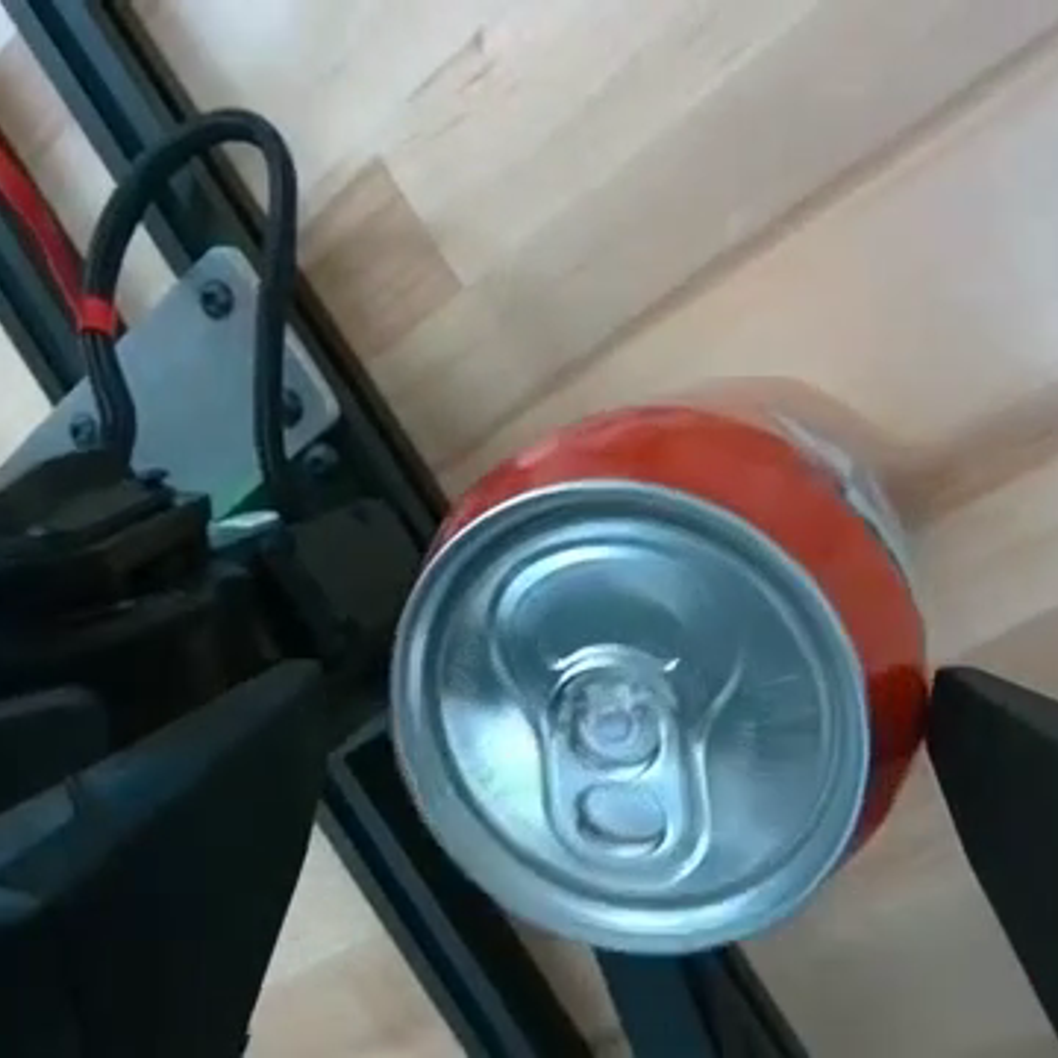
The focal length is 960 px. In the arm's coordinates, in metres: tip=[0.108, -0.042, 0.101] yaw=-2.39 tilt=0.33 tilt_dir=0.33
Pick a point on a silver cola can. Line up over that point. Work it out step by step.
Silver cola can: pixel (662, 656)
Where the gripper would land: (630, 702)
Offset right in the picture ≈ 0.005 m
Offset up in the picture ≈ 0.010 m
Picture right, in the arm's axes = (cos(yaw), sin(yaw)) = (cos(-2.39), sin(-2.39)) = (-0.731, -0.683)
Picture up, in the arm's axes = (-sin(yaw), cos(yaw)) = (0.683, -0.731)
Move = offset right × picture right + offset up × picture up = 0.005 × (-0.731, -0.683) + 0.010 × (0.683, -0.731) = (0.003, -0.011) m
Target = tip + move = (0.108, -0.042) + (0.003, -0.011) = (0.111, -0.053) m
Length of the move = √(0.003² + (-0.011)²) = 0.011 m
Lined up before the move (within 0.02 m)? 0.011 < 0.02, so yes
